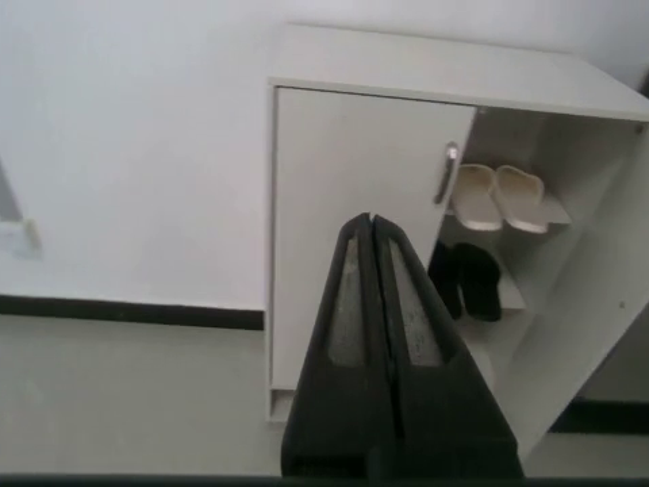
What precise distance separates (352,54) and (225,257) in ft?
1.871

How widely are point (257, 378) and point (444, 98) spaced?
793mm

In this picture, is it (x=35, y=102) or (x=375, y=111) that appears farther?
(x=35, y=102)

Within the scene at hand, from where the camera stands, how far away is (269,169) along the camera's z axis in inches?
21.98

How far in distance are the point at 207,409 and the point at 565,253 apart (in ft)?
2.618

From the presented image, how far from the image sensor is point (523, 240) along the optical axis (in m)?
0.865

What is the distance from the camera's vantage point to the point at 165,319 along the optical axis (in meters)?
1.131

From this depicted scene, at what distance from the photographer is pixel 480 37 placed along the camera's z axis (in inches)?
28.93

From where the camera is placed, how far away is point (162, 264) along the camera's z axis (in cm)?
103.2

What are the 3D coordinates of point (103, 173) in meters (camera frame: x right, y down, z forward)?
(-0.439, -0.138, 0.889)

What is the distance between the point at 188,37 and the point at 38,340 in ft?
2.679

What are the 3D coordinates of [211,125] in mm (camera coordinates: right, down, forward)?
(-209, -219, 827)

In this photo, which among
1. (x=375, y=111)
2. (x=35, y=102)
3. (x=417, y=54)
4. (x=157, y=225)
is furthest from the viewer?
(x=157, y=225)

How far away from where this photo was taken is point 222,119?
2.689 ft

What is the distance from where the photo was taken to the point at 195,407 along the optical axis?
990 mm

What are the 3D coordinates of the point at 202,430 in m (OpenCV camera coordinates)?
(-0.264, 0.404, 0.955)

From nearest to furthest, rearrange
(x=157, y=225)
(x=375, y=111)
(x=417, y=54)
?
(x=375, y=111) < (x=417, y=54) < (x=157, y=225)

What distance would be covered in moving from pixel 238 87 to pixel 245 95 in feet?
0.058

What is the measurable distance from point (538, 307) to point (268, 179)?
1.795ft

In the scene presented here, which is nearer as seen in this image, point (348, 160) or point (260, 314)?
point (348, 160)

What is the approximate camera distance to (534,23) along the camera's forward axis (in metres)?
0.722

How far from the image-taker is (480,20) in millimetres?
721
